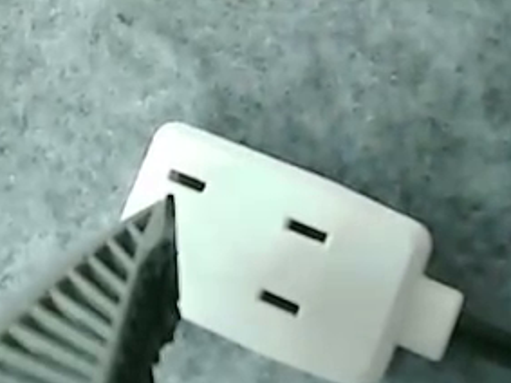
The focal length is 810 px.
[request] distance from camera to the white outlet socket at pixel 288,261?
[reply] Its depth is about 13 cm.
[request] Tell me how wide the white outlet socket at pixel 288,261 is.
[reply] The white outlet socket at pixel 288,261: about 3 cm.
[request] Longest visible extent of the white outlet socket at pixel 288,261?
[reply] I make the white outlet socket at pixel 288,261 about 6 cm.
